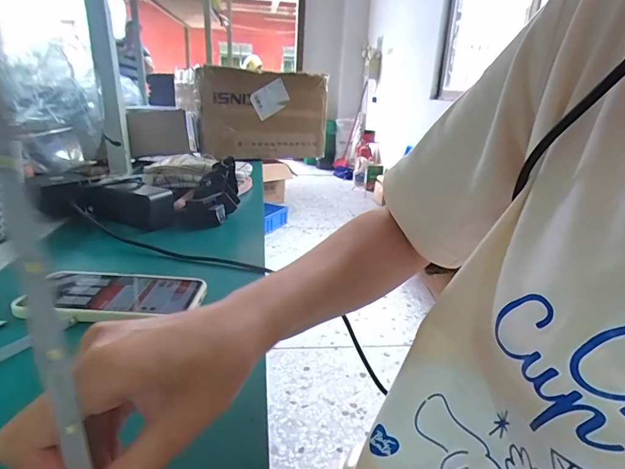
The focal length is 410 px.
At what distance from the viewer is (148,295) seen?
0.41 meters

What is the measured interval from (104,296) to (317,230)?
2509mm

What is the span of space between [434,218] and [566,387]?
15.1cm

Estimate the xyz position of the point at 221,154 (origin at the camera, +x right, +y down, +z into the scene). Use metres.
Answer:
(-0.244, -0.214, 1.098)

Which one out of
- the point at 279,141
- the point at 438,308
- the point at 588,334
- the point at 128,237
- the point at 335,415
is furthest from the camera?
the point at 335,415

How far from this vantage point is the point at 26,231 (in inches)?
22.52

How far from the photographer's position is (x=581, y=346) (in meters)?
0.18

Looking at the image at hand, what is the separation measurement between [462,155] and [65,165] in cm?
80.5

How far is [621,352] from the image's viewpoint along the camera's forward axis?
0.17 meters

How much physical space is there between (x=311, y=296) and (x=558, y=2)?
0.22 meters

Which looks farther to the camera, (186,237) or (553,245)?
(186,237)

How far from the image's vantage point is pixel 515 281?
0.735ft

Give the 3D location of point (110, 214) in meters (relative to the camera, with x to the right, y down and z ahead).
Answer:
(-0.320, -0.031, 0.652)

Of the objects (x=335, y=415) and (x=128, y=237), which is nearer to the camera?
(x=128, y=237)

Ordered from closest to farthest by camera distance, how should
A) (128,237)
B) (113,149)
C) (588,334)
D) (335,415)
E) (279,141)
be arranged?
(588,334) → (128,237) → (113,149) → (279,141) → (335,415)

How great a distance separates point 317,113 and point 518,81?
992mm

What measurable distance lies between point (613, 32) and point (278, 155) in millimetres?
1012

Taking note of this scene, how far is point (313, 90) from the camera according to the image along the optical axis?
116.7 cm

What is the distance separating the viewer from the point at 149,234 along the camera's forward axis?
0.56m

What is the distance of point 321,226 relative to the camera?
2969mm

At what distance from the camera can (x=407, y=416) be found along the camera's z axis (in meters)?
0.28

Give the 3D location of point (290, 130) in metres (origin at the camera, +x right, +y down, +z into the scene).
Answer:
(-0.061, -0.290, 1.153)

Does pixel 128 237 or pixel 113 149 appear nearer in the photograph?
pixel 128 237
